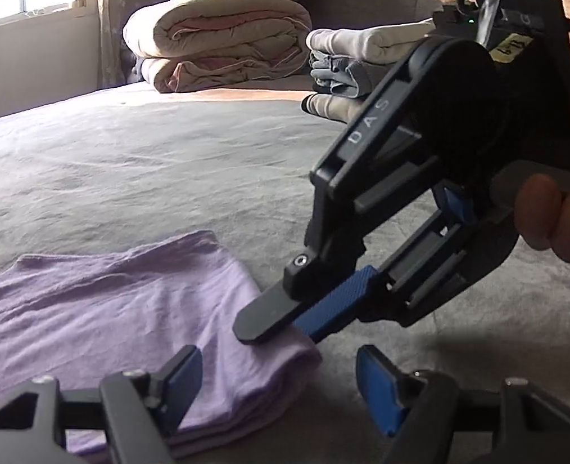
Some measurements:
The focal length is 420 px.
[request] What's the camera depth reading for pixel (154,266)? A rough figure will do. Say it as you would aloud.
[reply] Twenty-six centimetres.
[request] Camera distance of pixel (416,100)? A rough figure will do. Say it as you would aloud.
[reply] Thirteen centimetres.
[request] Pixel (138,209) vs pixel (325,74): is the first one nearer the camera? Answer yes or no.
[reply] Yes.
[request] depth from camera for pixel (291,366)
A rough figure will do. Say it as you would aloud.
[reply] Fifteen centimetres.
